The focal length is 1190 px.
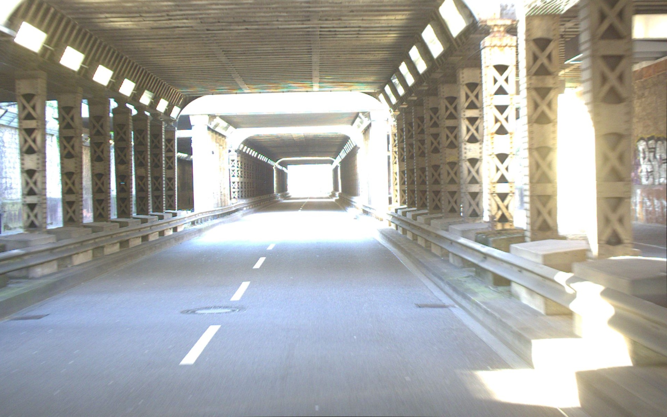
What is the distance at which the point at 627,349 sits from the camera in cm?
892

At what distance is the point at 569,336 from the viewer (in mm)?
10526

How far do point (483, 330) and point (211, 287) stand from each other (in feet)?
21.4

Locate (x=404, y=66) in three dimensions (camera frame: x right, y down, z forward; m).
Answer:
(2.03, -3.81, 33.15)

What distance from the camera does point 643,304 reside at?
833 cm

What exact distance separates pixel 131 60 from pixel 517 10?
12820 millimetres

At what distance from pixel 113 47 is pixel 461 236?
33.6ft

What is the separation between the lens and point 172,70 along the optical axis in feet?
107

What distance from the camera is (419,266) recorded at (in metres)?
21.9

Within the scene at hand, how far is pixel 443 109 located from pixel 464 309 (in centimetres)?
1322

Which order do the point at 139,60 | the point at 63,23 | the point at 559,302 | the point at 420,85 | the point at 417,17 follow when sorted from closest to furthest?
the point at 559,302, the point at 63,23, the point at 417,17, the point at 139,60, the point at 420,85

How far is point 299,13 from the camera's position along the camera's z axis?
22429 mm

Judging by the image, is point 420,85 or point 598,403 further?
point 420,85

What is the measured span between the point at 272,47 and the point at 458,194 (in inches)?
245

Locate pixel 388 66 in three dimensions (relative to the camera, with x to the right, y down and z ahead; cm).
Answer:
(160, -381, 3319)

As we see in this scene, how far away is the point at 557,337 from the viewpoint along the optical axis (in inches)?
417

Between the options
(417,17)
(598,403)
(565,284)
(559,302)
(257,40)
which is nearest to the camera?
(598,403)

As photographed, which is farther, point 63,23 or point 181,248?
point 181,248

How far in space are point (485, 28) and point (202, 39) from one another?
28.3 feet

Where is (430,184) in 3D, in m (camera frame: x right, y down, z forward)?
(2.59, -0.51, 30.97)

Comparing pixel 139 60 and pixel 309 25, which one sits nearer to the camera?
pixel 309 25

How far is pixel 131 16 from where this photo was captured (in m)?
22.0

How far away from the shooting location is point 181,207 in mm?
40659
